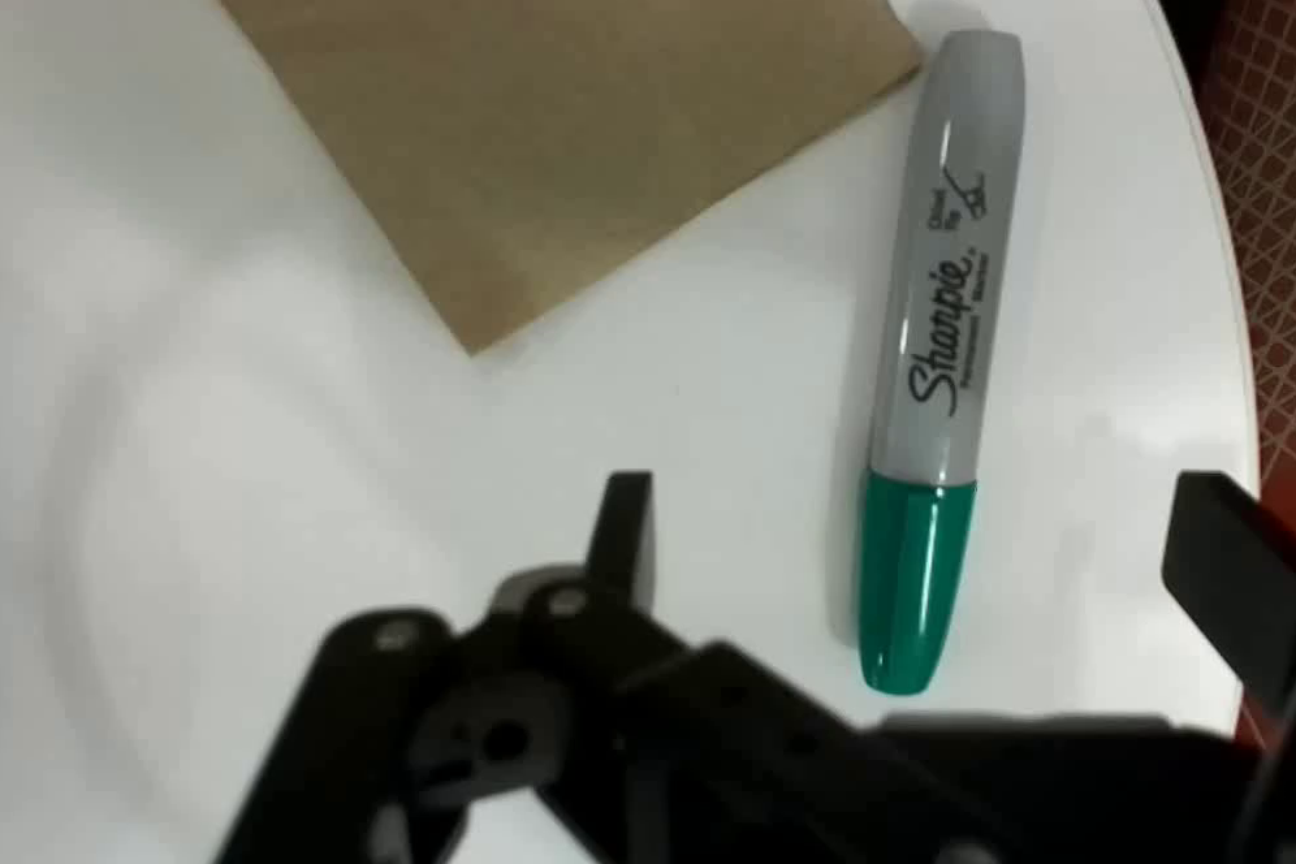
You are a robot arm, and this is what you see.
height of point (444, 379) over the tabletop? 0 mm
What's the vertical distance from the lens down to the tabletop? 196 mm
